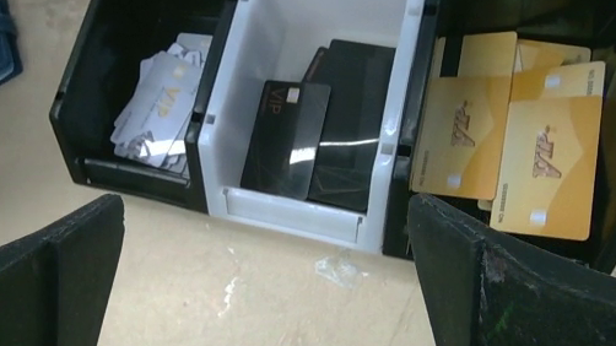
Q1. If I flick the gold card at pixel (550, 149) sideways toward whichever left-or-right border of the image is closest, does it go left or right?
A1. Right.

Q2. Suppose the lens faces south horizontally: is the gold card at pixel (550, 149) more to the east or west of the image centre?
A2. West.

